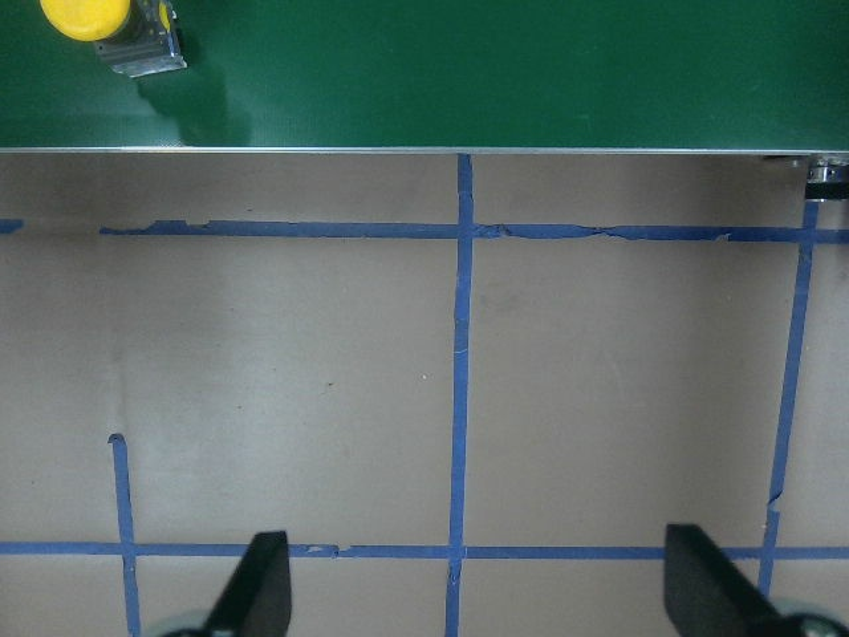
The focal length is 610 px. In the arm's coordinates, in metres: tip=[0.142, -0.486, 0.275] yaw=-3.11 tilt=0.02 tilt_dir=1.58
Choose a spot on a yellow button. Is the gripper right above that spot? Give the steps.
Yellow button: at (86, 20)
Going straight down, the gripper lands at: (445, 356)
Gap right in the image ≈ -0.167 m
Gap up in the image ≈ 0.184 m
Image right, in the arm's axes = (cos(yaw), sin(yaw)) = (cos(-3.11), sin(-3.11)) = (-1.000, -0.032)
Image up, in the arm's axes = (-sin(yaw), cos(yaw)) = (0.032, -1.000)
Move = gap right · image right + gap up · image up = -0.167 · (-1.000, -0.032) + 0.184 · (0.032, -1.000) = (0.173, -0.179) m
Target = tip + move = (0.142, -0.486) + (0.173, -0.179) = (0.315, -0.665) m
Length of the move = √(0.173² + (-0.179)²) = 0.249 m
Lined up (within 0.02 m)? 0.249 ≥ 0.02, so no
